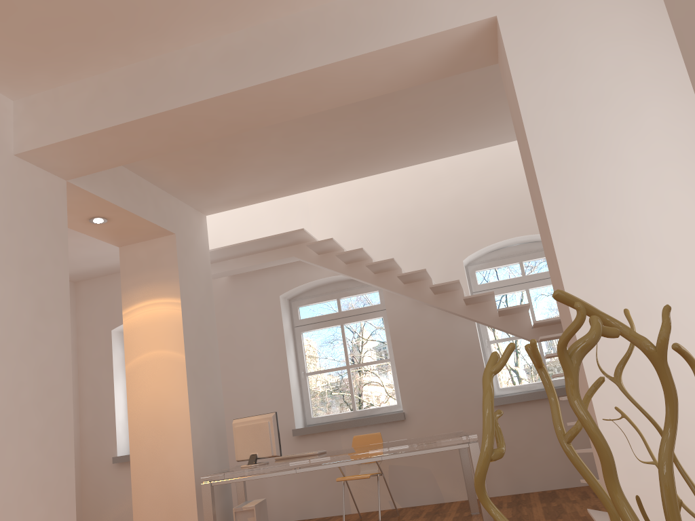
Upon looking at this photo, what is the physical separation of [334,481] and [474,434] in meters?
2.65

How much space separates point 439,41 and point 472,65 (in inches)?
15.4

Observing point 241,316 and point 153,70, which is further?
point 241,316

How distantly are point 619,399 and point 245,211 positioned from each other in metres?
5.92

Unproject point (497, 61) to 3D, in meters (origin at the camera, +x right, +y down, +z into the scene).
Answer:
(0.93, -1.23, 3.73)

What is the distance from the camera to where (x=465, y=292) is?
6941 mm

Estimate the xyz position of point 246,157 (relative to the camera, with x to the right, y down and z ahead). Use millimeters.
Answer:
(-910, -922, 5398)

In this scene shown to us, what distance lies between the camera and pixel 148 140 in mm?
4030

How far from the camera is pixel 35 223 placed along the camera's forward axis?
4.02 m

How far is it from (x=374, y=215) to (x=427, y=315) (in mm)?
1401

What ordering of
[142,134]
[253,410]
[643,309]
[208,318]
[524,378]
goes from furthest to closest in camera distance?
[524,378] → [253,410] → [208,318] → [142,134] → [643,309]

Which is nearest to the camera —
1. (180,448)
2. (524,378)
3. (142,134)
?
(142,134)

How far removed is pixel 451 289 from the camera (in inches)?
243

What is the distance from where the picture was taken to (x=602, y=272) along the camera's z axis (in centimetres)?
286

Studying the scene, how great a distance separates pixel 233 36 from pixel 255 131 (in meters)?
1.30

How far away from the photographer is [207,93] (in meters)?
3.66

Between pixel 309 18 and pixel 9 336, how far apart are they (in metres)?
2.62

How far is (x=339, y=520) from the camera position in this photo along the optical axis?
641cm

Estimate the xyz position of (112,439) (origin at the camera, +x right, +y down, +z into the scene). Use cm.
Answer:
(-300, 228, 769)

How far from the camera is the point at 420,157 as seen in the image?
5.96 m

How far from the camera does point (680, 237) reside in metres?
2.81

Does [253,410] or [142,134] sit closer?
[142,134]
